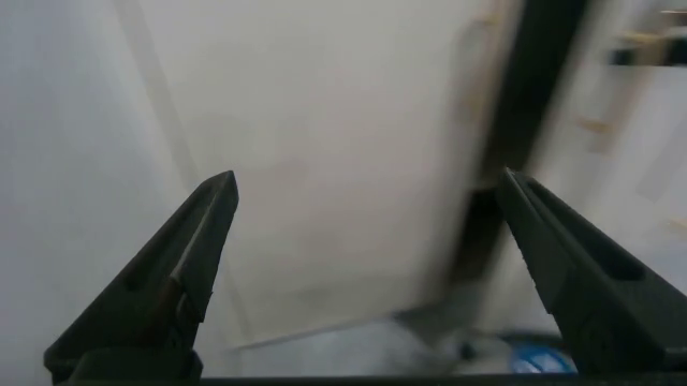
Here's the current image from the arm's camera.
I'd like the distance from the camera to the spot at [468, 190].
57.4 cm.
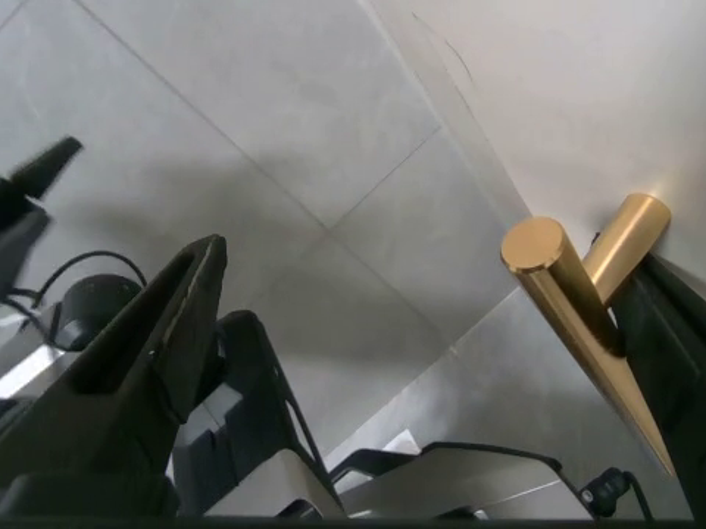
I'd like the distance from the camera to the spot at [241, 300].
71.2 cm.
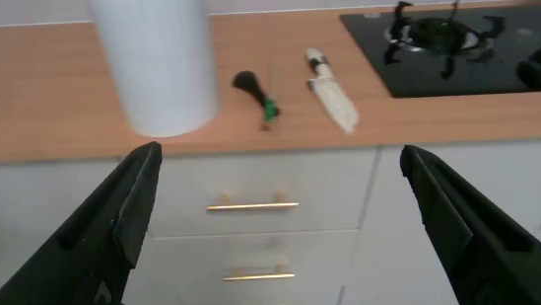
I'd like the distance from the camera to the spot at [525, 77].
55.9 cm.
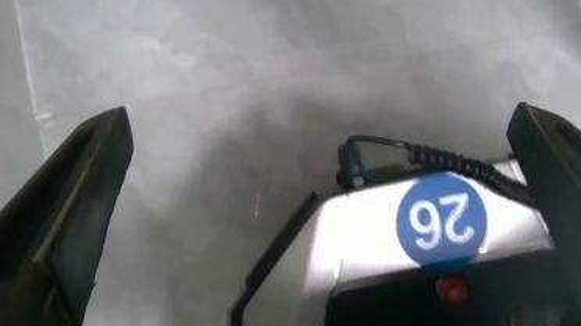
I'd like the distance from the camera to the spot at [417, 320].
51.6 cm.
